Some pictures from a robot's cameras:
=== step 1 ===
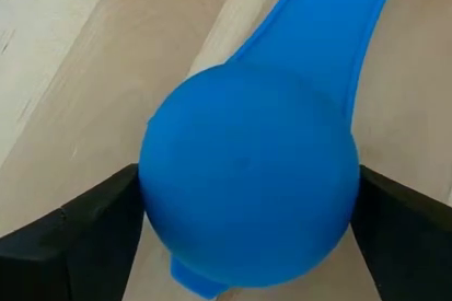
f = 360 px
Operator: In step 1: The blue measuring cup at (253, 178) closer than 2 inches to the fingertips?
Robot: Yes.
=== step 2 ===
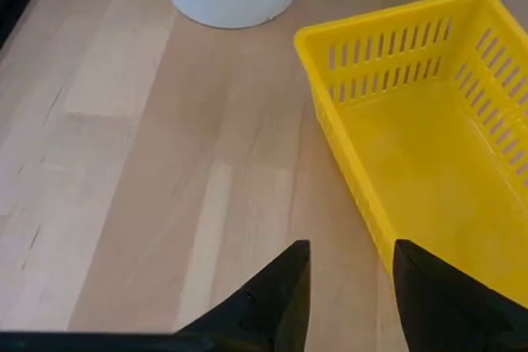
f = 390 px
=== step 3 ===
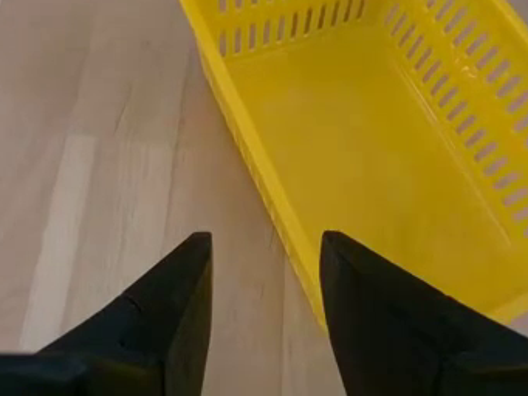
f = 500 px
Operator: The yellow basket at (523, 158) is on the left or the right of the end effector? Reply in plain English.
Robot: Right, judging by the image.
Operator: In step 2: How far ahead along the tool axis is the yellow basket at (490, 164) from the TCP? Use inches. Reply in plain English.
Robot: 4.7 inches from the fingertips.
